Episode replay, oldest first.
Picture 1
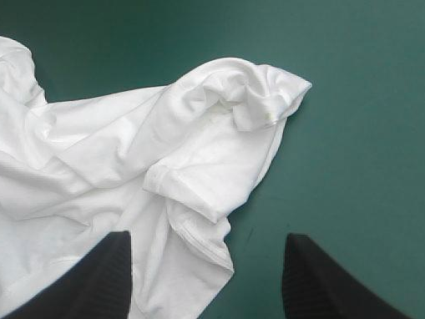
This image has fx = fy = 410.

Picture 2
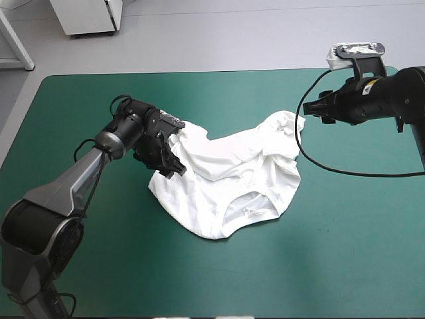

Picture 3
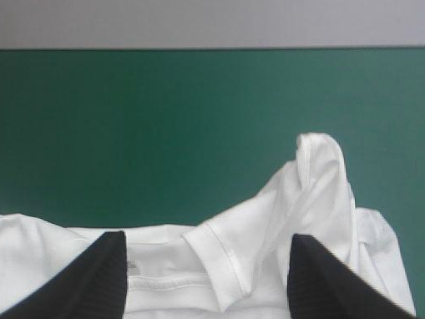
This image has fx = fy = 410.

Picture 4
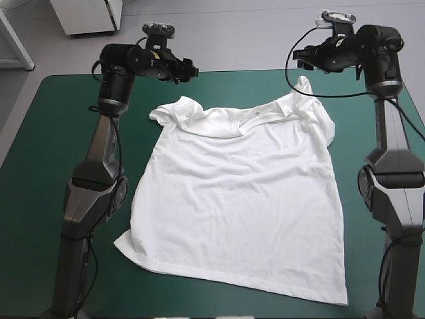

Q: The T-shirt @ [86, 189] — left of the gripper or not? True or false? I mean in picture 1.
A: true
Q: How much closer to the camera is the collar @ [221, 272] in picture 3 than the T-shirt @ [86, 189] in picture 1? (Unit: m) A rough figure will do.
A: 0.12
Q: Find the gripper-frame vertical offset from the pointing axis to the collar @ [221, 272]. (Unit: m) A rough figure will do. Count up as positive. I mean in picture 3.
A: -0.12
